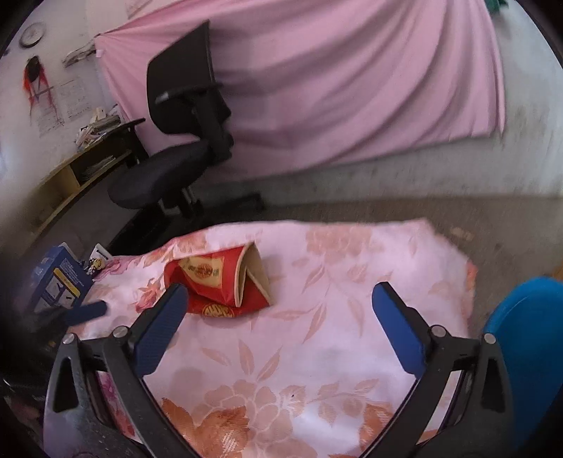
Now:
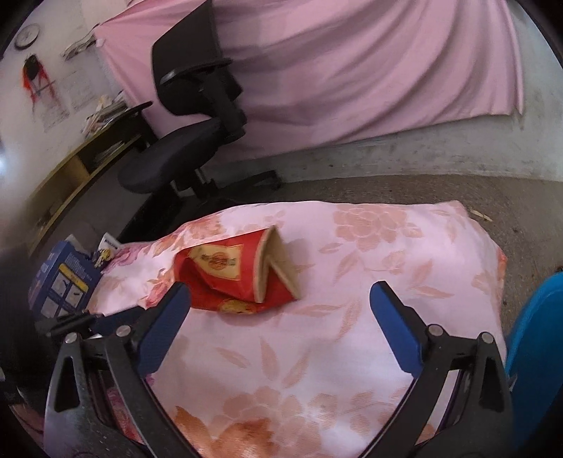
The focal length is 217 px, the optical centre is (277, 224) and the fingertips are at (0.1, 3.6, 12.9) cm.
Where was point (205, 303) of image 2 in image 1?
[191, 307]
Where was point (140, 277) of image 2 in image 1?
[131, 285]
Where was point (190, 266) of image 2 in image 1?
[180, 274]
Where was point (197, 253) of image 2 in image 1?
[185, 264]
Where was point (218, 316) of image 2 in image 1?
[202, 319]
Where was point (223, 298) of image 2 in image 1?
[207, 303]
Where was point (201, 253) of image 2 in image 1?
[188, 264]
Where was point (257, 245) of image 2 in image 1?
[237, 258]
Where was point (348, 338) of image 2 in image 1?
[315, 338]
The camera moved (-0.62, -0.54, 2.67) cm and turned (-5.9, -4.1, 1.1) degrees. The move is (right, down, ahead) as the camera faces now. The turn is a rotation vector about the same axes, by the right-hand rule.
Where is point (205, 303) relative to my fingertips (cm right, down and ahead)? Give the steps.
Same point in image 1: (191, 307)
Lens distortion: too large to triangulate
Estimated depth ≈ 14.7 cm
Right of the camera ≈ -5.4 cm
Down from the camera ≈ 5.9 cm
Offset = (right, down, depth) - fingertips = (-5.4, 5.9, 14.7) - (0.1, 3.6, 12.9) = (-5.5, 2.3, 1.8) cm
Is that point where the fingertips would close? no
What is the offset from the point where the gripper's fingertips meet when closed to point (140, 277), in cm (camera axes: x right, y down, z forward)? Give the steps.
Same point in image 1: (131, 285)
Lens distortion: too large to triangulate
Estimated depth ≈ 21.1 cm
Right of the camera ≈ -16.1 cm
Down from the camera ≈ 6.2 cm
Offset = (right, down, depth) - fingertips = (-16.1, 6.2, 21.1) - (0.1, 3.6, 12.9) = (-16.2, 2.6, 8.2) cm
Is that point where the fingertips would close? no
